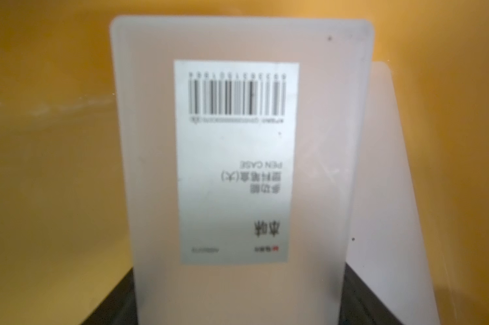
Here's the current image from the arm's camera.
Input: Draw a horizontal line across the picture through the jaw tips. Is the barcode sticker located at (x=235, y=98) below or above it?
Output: In the picture, the barcode sticker located at (x=235, y=98) is above the jaw tips.
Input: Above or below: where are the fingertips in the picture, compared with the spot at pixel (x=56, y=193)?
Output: The fingertips appear below the spot at pixel (x=56, y=193) in the picture.
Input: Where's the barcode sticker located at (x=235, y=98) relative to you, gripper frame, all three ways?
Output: Looks like 0.1 cm left, 6.9 cm up and 0.5 cm back.
